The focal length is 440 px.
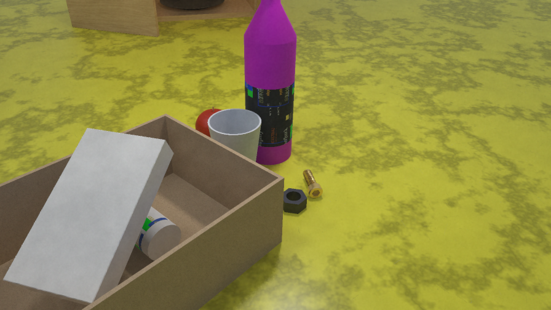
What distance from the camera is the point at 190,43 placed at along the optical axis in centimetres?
134.7

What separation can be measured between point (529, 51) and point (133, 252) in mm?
1306

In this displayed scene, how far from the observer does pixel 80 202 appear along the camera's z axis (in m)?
0.520

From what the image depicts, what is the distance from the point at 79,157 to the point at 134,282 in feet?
0.655

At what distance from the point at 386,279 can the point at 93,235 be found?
38.2 centimetres

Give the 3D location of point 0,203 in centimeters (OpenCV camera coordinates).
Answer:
(-35.8, 6.3, 56.9)

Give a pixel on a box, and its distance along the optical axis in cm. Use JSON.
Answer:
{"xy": [92, 217], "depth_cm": 50.7}

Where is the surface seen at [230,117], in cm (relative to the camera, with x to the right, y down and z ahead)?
(-8.0, -6.5, 77.0)

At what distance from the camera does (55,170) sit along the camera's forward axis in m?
0.611

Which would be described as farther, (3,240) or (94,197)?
(3,240)

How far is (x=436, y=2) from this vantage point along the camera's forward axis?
179.6cm

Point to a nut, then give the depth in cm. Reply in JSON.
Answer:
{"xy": [294, 200], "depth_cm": 73.4}

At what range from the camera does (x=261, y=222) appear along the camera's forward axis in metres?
0.588

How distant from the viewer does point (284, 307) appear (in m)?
0.559

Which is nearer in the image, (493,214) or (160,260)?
(160,260)

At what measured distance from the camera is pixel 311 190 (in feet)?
2.388

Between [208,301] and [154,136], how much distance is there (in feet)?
0.963

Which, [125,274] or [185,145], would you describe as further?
[185,145]

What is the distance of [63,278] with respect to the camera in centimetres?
47.3

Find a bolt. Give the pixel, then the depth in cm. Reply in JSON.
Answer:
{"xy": [312, 184], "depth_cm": 73.4}
